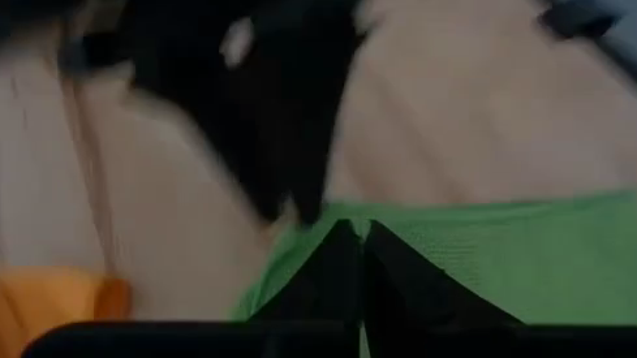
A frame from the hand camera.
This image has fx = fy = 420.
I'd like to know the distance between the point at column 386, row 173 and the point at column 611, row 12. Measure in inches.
8.8

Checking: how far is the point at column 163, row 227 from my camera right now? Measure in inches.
8.1

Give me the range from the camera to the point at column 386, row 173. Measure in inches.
8.8

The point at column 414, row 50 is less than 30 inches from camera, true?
yes

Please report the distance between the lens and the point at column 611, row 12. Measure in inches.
11.6

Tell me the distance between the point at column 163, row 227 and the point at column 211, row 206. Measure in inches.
1.0

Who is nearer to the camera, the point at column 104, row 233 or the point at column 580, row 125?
point at column 104, row 233

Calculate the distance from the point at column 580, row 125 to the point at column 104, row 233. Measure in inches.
10.5

